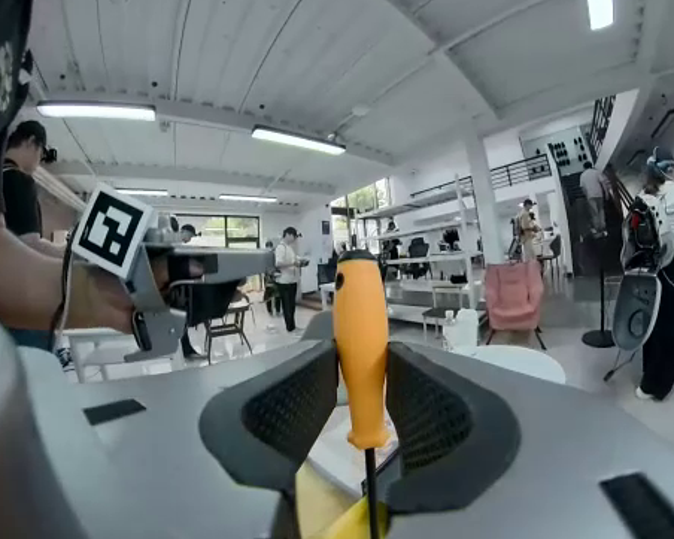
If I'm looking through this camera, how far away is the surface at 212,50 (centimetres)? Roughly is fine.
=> 130 centimetres
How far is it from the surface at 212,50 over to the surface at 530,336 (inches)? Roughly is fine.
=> 167 inches
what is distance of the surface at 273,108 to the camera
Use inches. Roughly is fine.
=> 89 inches
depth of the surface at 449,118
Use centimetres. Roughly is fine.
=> 247 centimetres
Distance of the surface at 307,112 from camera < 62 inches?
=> no
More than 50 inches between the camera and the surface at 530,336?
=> yes
